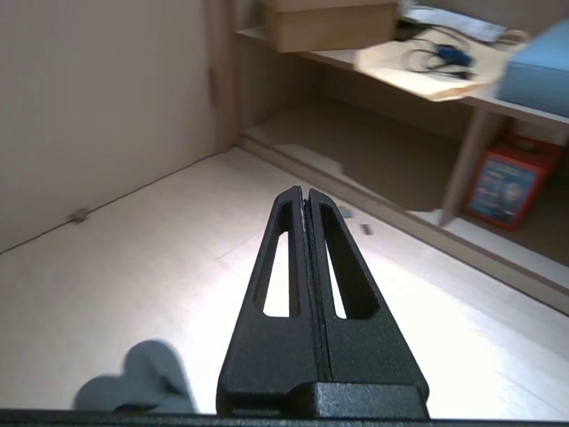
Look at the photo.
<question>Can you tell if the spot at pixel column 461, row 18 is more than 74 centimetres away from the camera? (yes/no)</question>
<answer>Yes</answer>
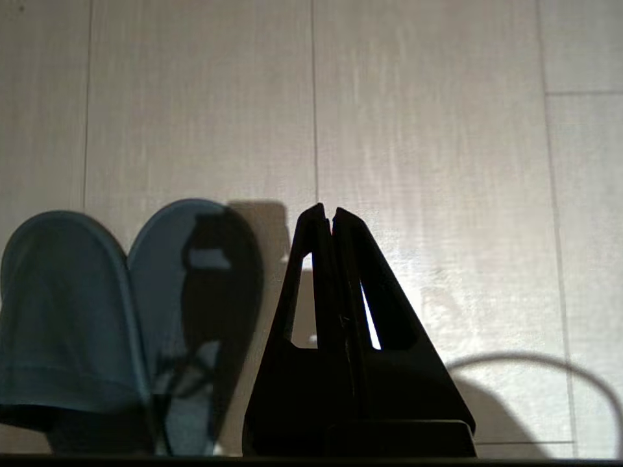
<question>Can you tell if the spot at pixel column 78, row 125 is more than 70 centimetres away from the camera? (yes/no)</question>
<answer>No</answer>
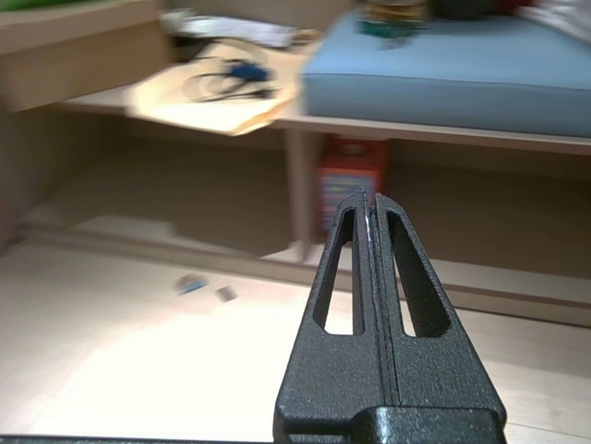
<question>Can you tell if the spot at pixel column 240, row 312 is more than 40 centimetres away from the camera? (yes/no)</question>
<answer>Yes</answer>
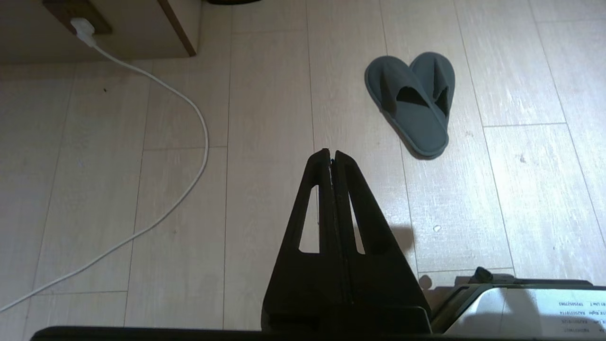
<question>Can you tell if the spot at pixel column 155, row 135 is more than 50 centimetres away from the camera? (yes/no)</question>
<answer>Yes</answer>
